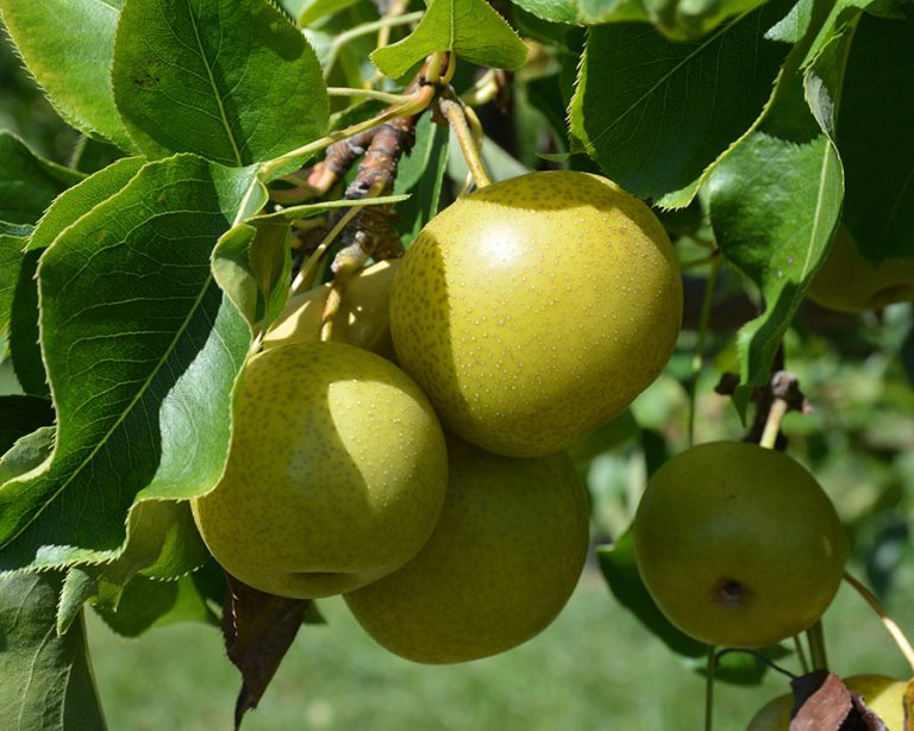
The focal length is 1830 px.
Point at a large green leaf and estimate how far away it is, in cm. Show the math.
Location: (781, 201)
Endpoints: (742, 408), (813, 26)
Size in the image = √((813 - 742)² + (408 - 26)²) = 389 px
True size ≈ 10.0 cm
Depth = focal length × true size / size in the image = 1830 × 10.0 / 389 = 47.0 cm
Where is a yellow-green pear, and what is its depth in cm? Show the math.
Location: (536, 310)
Endpoints: (424, 388), (659, 224)
Size in the image = √((659 - 424)² + (388 - 224)²) = 287 px
True size ≈ 6.9 cm
Depth = focal length × true size / size in the image = 1830 × 6.9 / 287 = 44.0 cm
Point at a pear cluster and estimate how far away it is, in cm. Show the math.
Location: (450, 419)
Endpoints: (304, 594), (632, 198)
Size in the image = √((632 - 304)² + (594 - 198)²) = 514 px
True size ≈ 12.4 cm
Depth = focal length × true size / size in the image = 1830 × 12.4 / 514 = 44.1 cm
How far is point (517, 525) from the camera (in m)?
0.472
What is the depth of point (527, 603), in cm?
47.8
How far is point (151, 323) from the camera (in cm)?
42.3
